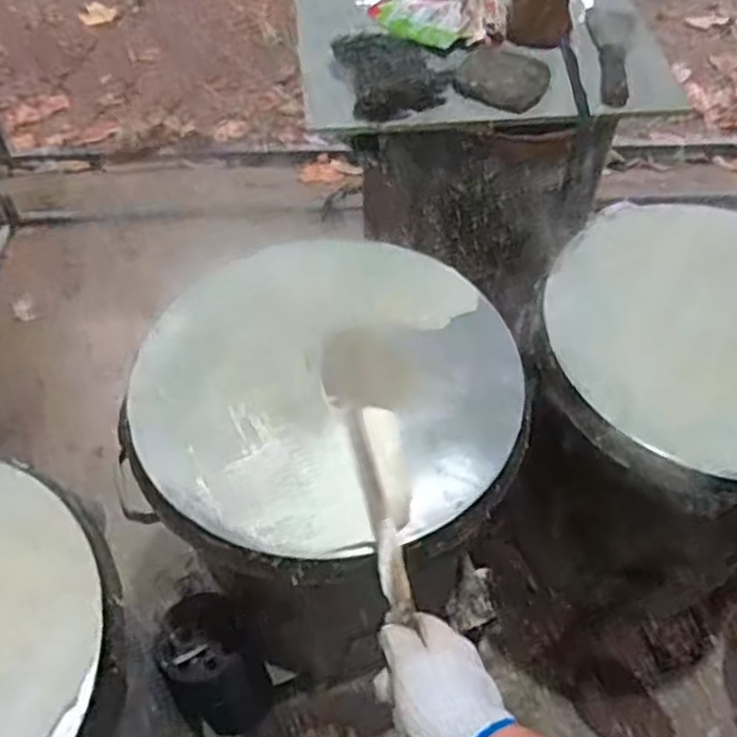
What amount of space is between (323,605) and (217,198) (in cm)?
155.3

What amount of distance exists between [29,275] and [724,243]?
1745 mm

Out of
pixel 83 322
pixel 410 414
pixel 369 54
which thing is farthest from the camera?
pixel 83 322

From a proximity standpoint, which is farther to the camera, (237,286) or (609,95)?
(609,95)

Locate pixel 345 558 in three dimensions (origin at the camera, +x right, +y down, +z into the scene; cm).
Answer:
(-1.9, 16.6, 64.7)

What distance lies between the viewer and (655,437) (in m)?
0.723

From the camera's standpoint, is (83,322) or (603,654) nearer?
(603,654)

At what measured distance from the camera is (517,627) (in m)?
1.402

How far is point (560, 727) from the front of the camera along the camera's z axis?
1.329m

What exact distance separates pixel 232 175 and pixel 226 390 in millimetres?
1723

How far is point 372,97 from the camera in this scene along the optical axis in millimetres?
849

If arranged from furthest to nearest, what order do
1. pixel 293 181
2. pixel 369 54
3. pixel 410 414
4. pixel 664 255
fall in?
pixel 293 181 > pixel 369 54 > pixel 664 255 > pixel 410 414

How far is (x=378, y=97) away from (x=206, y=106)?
1.912 meters

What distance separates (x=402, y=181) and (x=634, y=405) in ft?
1.541

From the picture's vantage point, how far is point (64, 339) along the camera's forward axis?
1891mm

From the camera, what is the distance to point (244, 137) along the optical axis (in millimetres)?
2424

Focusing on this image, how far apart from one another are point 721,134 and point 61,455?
2299mm

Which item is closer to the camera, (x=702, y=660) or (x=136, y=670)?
(x=136, y=670)

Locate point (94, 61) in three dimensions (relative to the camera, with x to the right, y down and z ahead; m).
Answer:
(-0.942, -1.066, 2.630)

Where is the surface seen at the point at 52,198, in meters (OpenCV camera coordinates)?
(-0.897, -0.486, 2.183)

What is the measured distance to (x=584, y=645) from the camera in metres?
1.371

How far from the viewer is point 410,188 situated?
3.347 feet

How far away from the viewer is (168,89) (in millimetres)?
2656
